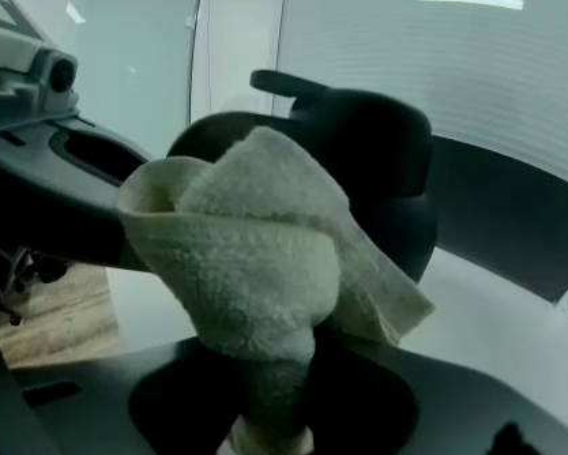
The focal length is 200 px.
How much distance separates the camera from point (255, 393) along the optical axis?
0.233 feet

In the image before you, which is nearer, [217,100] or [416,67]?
[416,67]

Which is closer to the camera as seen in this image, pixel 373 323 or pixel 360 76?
pixel 373 323

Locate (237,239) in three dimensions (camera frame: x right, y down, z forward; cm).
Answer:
(-1.5, 0.4, 6.4)

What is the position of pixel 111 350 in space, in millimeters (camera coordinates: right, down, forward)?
(-875, 632, 753)

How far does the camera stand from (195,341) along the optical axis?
72 millimetres

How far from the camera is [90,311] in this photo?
2.983ft

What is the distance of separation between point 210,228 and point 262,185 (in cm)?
2.2

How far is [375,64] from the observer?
464mm

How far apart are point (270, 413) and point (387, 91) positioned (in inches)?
26.15

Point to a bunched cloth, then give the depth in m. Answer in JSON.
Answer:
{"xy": [258, 248], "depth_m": 0.066}

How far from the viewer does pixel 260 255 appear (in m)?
0.07

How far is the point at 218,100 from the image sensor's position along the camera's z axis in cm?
159.1

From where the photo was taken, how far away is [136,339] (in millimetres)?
171

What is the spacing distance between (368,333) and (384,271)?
27 millimetres

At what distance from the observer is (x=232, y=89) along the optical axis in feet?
4.79

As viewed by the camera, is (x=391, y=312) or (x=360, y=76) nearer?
(x=391, y=312)

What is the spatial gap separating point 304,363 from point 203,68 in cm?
200.6
